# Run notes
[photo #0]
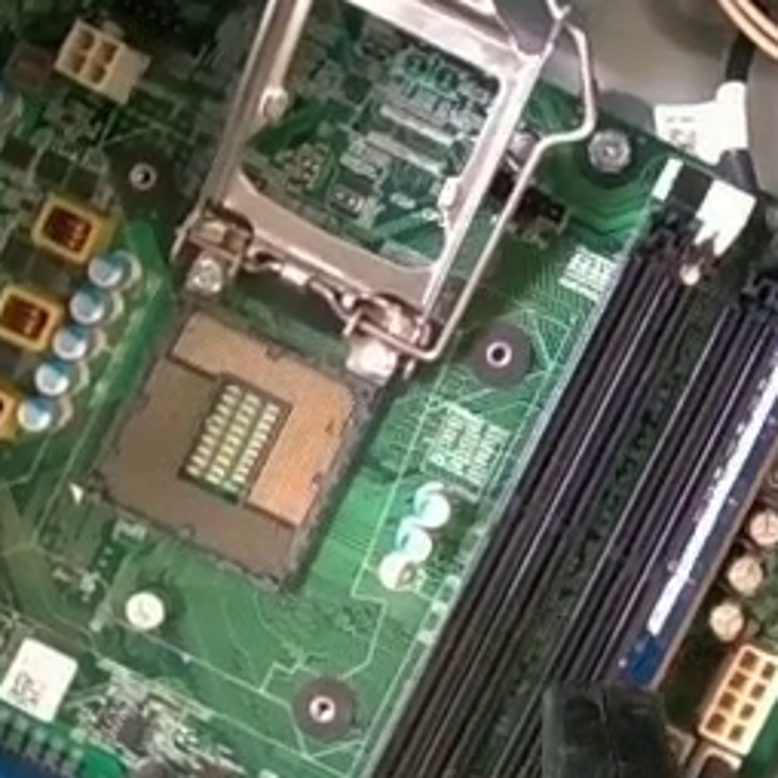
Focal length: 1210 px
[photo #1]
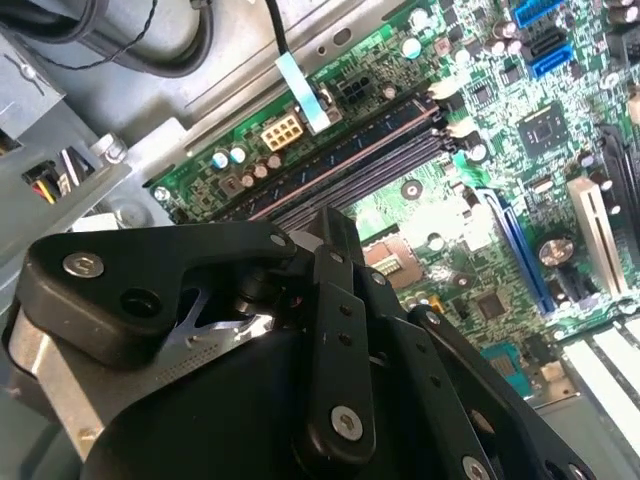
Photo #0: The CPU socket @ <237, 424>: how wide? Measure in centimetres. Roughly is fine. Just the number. 4
